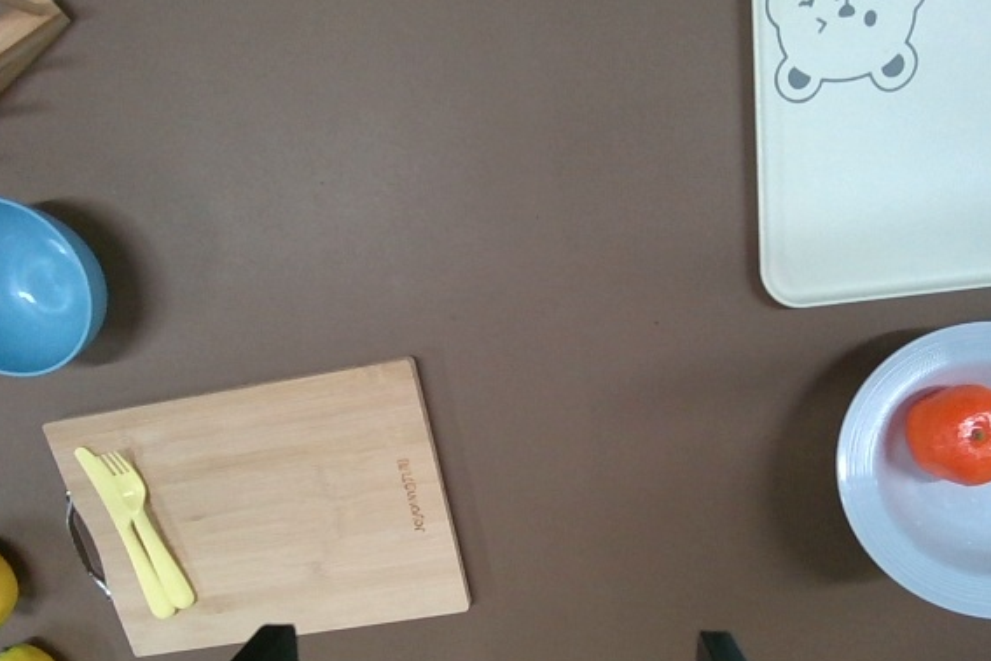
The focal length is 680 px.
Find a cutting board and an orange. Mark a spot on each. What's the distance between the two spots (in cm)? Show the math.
Cutting board: at (299, 509), depth ~ 59.7 cm
Orange: at (963, 431), depth ~ 52.2 cm
Gap in the image plane ~ 54.6 cm
Depth gap = 59.7 - 52.2 = 7.5 cm
Straight-line distance = sqrt(gap in the image plane**2 + depth gap**2) = sqrt(54.6**2 + 7.5**2) = 55.1 cm
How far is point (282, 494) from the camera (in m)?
0.592
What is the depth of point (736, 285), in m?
0.548
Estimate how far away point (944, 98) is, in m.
0.503
